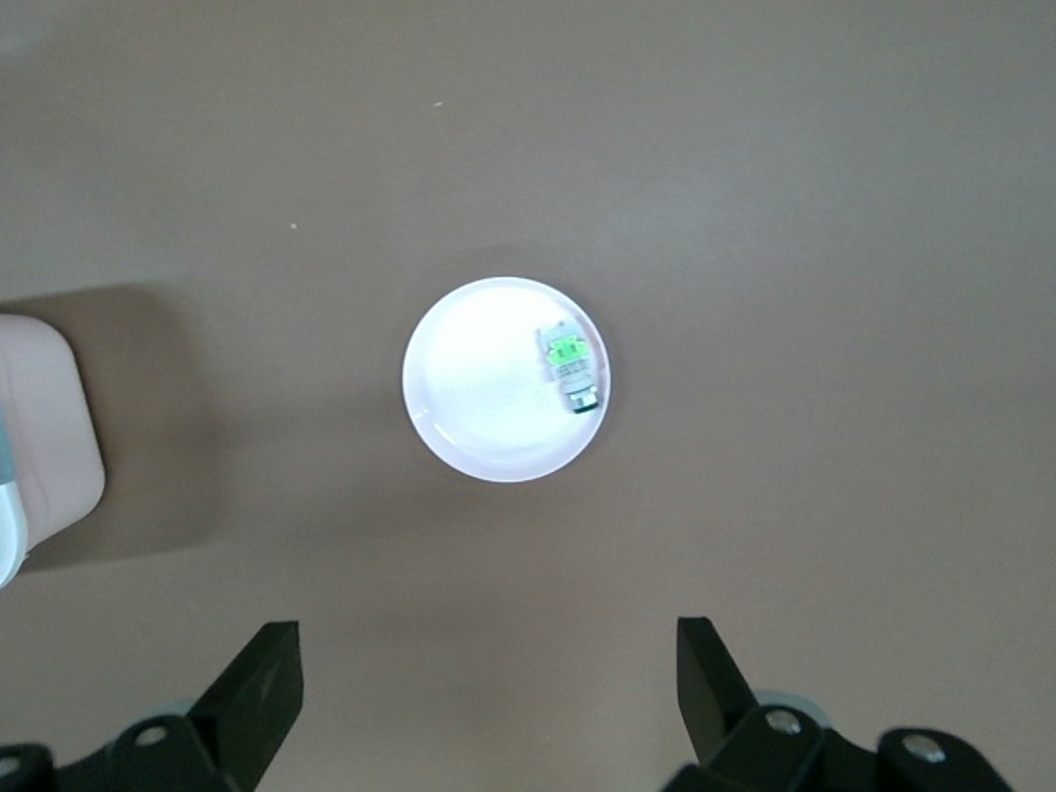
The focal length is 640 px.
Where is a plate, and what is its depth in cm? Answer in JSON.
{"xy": [492, 408], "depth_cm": 58.8}
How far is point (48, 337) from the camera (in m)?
0.557
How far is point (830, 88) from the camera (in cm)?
54.2
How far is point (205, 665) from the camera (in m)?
0.636
